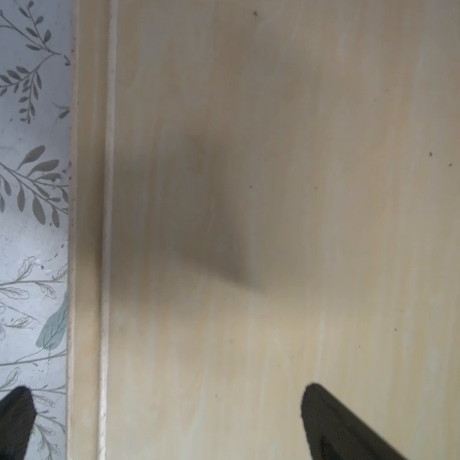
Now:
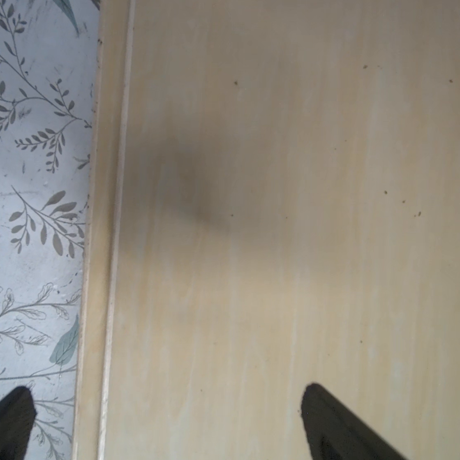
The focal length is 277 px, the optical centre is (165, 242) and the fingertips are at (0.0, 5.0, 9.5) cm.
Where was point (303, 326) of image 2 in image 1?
[331, 315]
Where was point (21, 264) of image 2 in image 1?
out of view
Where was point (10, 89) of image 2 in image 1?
out of view
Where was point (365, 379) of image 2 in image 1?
[399, 370]
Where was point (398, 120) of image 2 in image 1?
[450, 62]
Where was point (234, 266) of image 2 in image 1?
[253, 250]
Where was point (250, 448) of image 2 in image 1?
[269, 451]
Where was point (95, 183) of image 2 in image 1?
[77, 147]
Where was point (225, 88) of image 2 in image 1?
[241, 19]
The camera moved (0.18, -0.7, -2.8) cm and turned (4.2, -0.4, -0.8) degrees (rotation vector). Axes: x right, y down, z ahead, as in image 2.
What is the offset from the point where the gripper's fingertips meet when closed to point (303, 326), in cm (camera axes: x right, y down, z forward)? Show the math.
Match in image 1: (331, 315)
Lens distortion: small
Corrected for the turn = (331, 315) rotated by (-4.2, 0.4, 0.8) degrees = (336, 340)
Disparity in x = 336 − 303 = 33 px
Pixels from centre = 336 − 165 = 171 px
Depth = (focal length × move right − pixels from centre × move ahead) / disparity = (277 × 0.18 − 171 × (-2.8)) / 33 = (49.86 − (-478.8)) / 33 = 528.66 / 33 = 16.0 cm
Right of the camera ≈ 7.9 cm
Down from the camera ≈ 4.6 cm
Offset = (right, down, depth) − fingertips = (7.9, 4.6, 16.0) − (0.0, 5.0, 9.5) = (7.9, -0.4, 6.5) cm
Between the fingers? no
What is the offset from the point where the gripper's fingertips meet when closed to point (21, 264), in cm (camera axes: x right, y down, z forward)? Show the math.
Match in image 1: out of view, so can't triangulate
Depth by eye ≈ 18.2 cm
Right of the camera = (x − centre x) × depth / focal length = (21 − 165) × 18.2 / 277 = -9.5 cm
Down from the camera = (y − centre y) × depth / focal length = (264 − 242) × 18.2 / 277 = 1.4 cm
Offset = (right, down, depth) − fingertips = (-9.5, 1.4, 18.2) − (0.0, 5.0, 9.5) = (-9.5, -3.6, 8.7) cm
Between the fingers? no
